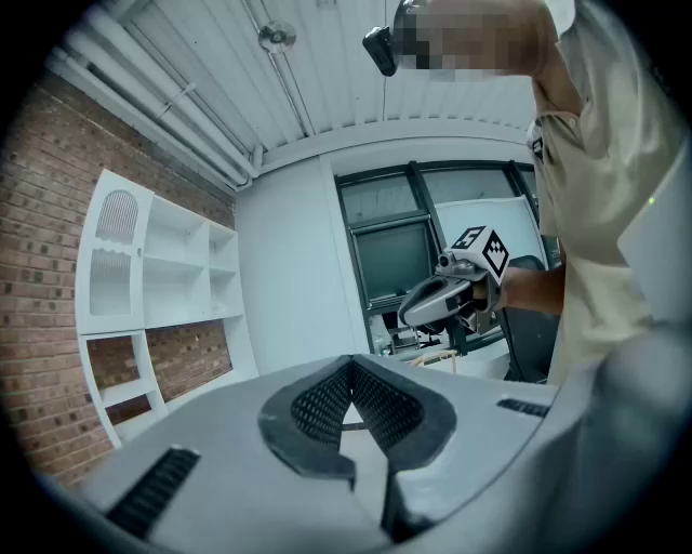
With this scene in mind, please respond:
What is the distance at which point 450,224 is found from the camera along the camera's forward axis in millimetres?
1677

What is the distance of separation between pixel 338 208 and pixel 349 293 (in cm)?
80.3

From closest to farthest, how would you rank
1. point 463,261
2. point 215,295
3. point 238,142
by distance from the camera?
point 463,261 → point 215,295 → point 238,142

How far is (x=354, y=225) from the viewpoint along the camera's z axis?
1690mm

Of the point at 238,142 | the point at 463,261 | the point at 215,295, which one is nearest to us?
the point at 463,261

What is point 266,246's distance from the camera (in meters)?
1.50

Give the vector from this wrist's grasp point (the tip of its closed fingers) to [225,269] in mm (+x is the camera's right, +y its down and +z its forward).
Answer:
(-872, -82, 889)

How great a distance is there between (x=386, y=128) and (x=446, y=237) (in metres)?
1.42

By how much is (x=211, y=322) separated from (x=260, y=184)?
1549mm

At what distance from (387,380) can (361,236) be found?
1761 millimetres

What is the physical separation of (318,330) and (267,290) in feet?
1.99

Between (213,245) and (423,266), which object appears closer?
(213,245)

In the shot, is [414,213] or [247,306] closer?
[247,306]

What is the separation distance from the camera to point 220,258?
1.16 metres

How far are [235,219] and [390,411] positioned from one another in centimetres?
213.1

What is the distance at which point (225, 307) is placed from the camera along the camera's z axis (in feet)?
3.15

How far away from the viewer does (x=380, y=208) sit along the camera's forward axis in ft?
6.28

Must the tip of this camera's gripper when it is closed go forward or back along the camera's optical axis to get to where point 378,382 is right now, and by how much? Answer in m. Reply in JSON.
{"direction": "back", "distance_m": 0.035}

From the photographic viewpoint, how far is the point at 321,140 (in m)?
1.49

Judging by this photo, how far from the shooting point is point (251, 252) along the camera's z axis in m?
1.51

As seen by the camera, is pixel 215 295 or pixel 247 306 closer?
pixel 215 295

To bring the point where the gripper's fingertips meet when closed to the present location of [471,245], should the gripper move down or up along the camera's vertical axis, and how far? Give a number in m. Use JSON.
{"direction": "up", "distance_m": 0.097}

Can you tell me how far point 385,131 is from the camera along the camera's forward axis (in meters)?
1.45

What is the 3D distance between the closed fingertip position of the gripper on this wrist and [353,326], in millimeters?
1279

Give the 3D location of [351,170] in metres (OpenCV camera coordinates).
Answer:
(0.052, -1.271, 1.806)

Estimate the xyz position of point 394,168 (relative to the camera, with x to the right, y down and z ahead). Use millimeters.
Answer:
(598, -1366, 1853)

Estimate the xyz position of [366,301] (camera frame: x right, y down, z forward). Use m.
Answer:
(0.184, 0.275, 1.616)
